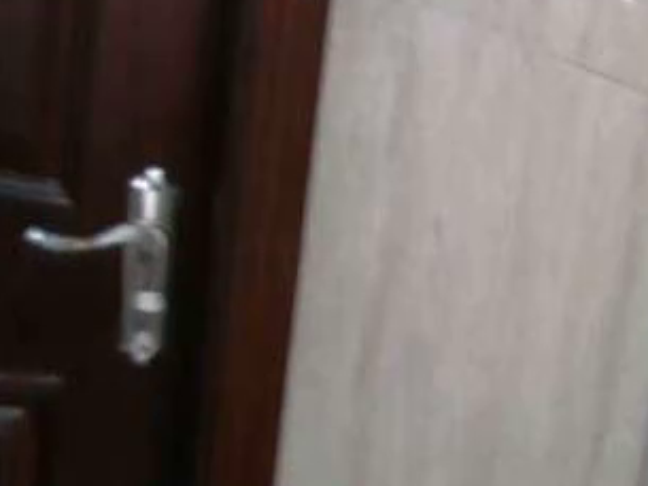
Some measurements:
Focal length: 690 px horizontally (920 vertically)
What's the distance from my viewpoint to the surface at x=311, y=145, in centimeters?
66.3 cm.
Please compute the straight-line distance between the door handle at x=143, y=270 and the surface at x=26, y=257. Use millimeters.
101 mm.
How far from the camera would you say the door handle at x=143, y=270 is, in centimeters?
72.5 cm.
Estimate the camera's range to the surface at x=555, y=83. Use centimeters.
76.5 cm.
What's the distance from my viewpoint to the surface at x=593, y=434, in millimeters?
810 mm.
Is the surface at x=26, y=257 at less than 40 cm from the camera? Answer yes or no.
No.
